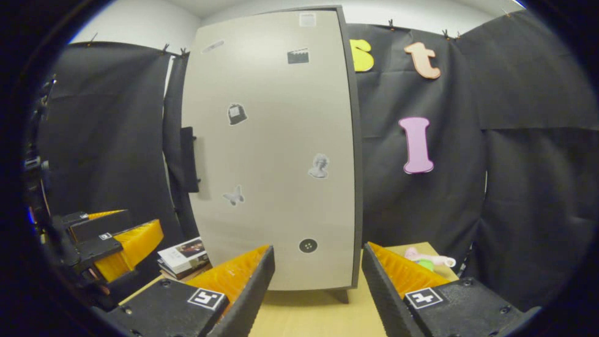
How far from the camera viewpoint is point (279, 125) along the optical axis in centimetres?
32.1

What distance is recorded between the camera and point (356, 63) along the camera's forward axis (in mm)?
790

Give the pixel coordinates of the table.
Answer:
(313,333)

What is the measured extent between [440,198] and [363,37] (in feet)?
3.275

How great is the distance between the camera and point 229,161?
1.083 feet

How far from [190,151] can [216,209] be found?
0.133 m

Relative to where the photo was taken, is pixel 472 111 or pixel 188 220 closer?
pixel 472 111

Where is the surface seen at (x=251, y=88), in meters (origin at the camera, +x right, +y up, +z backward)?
(-0.087, 0.160, -0.314)

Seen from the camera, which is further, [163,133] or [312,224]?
[163,133]

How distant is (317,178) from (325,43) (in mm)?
290

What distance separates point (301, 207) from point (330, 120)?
0.580 feet

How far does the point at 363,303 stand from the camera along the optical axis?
0.403 meters

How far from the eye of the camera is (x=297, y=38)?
298 mm

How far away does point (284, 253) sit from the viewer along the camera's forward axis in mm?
346

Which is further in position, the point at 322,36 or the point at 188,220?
the point at 188,220

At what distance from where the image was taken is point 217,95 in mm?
317

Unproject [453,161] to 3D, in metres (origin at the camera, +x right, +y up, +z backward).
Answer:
(0.708, 0.044, -0.704)

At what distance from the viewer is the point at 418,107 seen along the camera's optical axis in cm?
73.4
